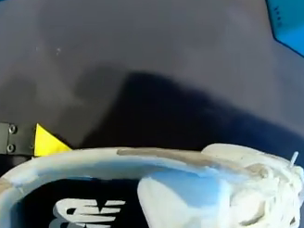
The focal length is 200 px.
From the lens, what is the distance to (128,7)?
0.210m

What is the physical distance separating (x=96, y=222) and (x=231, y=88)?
199 mm

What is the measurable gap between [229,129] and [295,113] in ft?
0.454

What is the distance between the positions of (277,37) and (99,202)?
33.6cm

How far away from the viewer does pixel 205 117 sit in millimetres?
203

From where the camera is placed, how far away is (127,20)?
0.677 feet

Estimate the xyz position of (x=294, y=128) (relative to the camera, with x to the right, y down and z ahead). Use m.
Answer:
(0.210, 0.012, 0.237)

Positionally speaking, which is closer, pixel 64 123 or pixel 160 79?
pixel 64 123

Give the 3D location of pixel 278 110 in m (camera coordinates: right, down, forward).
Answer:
(0.174, -0.012, 0.234)

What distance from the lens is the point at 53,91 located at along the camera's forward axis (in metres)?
0.173

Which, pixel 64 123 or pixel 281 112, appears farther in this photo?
pixel 281 112

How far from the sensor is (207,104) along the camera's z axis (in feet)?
0.678

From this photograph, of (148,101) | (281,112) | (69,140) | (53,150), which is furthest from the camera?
(281,112)

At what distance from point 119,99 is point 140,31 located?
0.271ft

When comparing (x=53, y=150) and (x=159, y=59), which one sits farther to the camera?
(x=159, y=59)

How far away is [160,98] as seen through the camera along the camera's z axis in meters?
0.196

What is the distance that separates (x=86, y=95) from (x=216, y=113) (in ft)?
0.449

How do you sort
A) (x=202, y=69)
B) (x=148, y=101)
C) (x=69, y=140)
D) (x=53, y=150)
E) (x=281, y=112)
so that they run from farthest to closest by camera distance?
(x=281, y=112) > (x=202, y=69) > (x=148, y=101) > (x=69, y=140) > (x=53, y=150)

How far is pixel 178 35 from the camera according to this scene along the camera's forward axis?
21.8 cm

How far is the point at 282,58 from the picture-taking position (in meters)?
0.264

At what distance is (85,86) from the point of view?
181 millimetres

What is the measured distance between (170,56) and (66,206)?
0.568ft

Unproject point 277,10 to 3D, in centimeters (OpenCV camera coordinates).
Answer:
(19.4, -20.1, 26.2)
